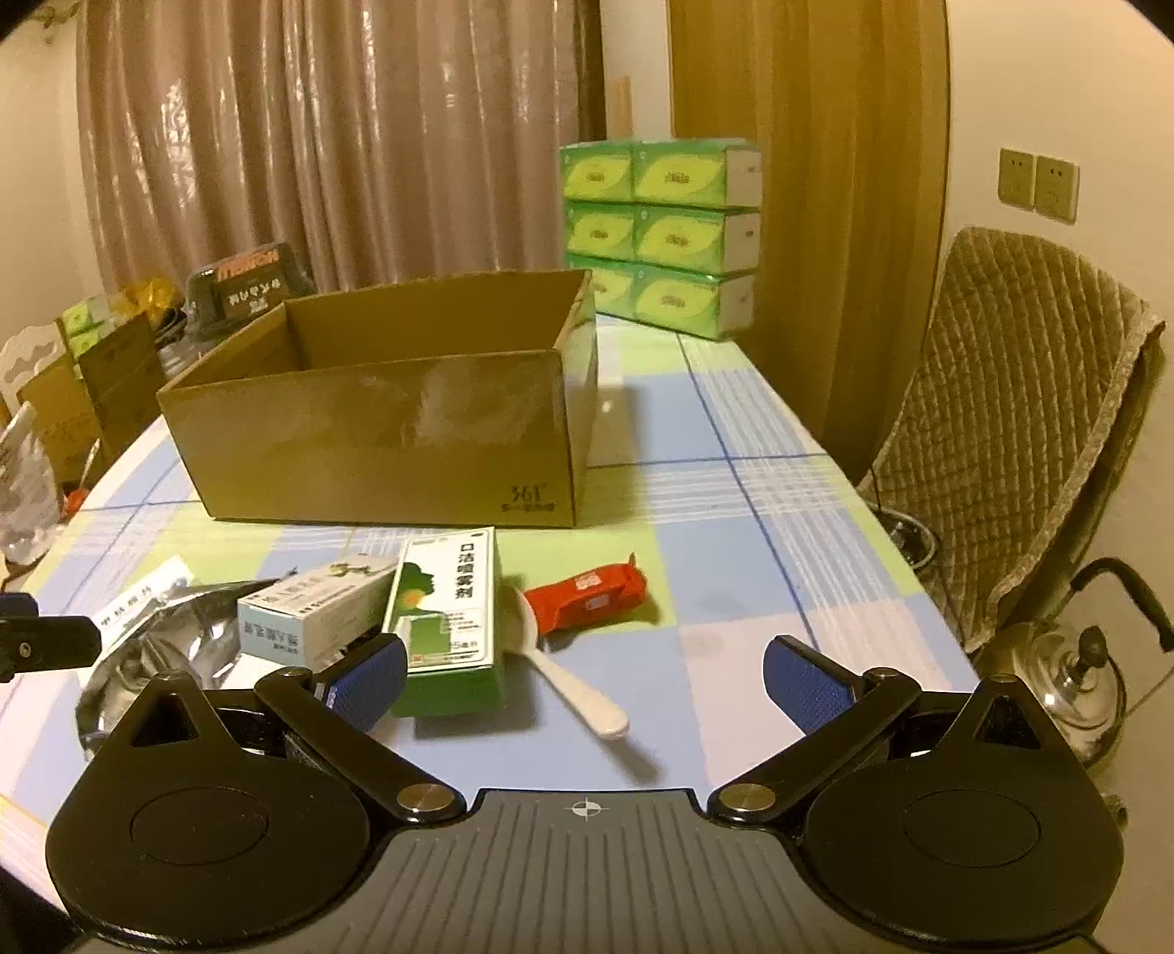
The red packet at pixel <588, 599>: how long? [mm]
My estimate is 64 mm.

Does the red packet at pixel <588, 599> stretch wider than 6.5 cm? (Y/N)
N

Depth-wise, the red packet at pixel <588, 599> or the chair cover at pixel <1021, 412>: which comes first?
The red packet is in front.

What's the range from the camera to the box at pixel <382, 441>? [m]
0.336 m from the camera.

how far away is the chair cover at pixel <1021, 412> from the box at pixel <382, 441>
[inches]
The distance is about 29.5 in.

